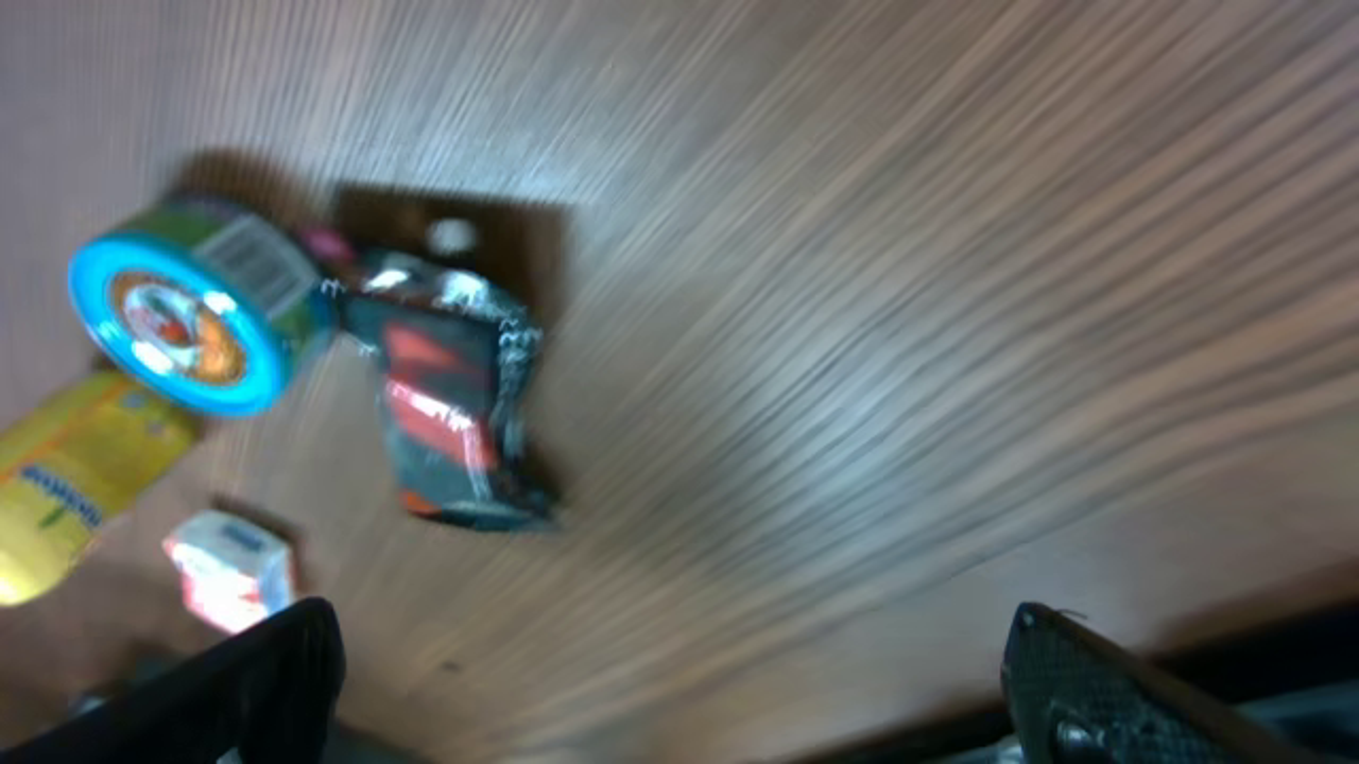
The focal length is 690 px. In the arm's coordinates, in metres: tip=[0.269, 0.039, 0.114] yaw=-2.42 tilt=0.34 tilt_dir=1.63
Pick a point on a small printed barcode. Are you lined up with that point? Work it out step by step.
Small printed barcode: at (247, 253)
Going straight down, the gripper lands at: (774, 220)
Error right in the picture ≈ -0.164 m
Error up in the picture ≈ -0.022 m
Picture right, in the arm's axes = (cos(yaw), sin(yaw)) = (cos(-2.42), sin(-2.42)) = (-0.751, -0.661)
Picture up, in the arm's axes = (-sin(yaw), cos(yaw)) = (0.661, -0.751)
Move = error right × picture right + error up × picture up = -0.164 × (-0.751, -0.661) + (-0.022) × (0.661, -0.751) = (0.109, 0.125) m
New position = tip + move = (0.269, 0.039) + (0.109, 0.125) = (0.378, 0.164) m
Length of the move = √(0.109² + 0.125²) = 0.166 m
Lined up (within 0.02 m)? 0.166 ≥ 0.02, so no
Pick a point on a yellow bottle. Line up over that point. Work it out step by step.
Yellow bottle: at (107, 436)
Going straight down, the gripper lands at: (774, 220)
Error right in the picture ≈ -0.263 m
Error up in the picture ≈ -0.112 m
Picture right, in the arm's axes = (cos(yaw), sin(yaw)) = (cos(-2.42), sin(-2.42)) = (-0.751, -0.661)
Picture up, in the arm's axes = (-sin(yaw), cos(yaw)) = (0.661, -0.751)
Move = error right × picture right + error up × picture up = -0.263 × (-0.751, -0.661) + (-0.112) × (0.661, -0.751) = (0.123, 0.258) m
New position = tip + move = (0.269, 0.039) + (0.123, 0.258) = (0.392, 0.297) m
Length of the move = √(0.123² + 0.258²) = 0.286 m
Lined up before the move (within 0.02 m)? 0.286 ≥ 0.02, so no
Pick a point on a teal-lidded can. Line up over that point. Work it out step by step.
Teal-lidded can: at (200, 304)
Going straight down, the gripper lands at: (774, 220)
Error right in the picture ≈ -0.173 m
Error up in the picture ≈ -0.032 m
Picture right, in the arm's axes = (cos(yaw), sin(yaw)) = (cos(-2.42), sin(-2.42)) = (-0.751, -0.661)
Picture up, in the arm's axes = (-sin(yaw), cos(yaw)) = (0.661, -0.751)
Move = error right × picture right + error up × picture up = -0.173 × (-0.751, -0.661) + (-0.032) × (0.661, -0.751) = (0.109, 0.138) m
New position = tip + move = (0.269, 0.039) + (0.109, 0.138) = (0.378, 0.177) m
Length of the move = √(0.109² + 0.138²) = 0.176 m
Lined up before the move (within 0.02 m)? 0.176 ≥ 0.02, so no
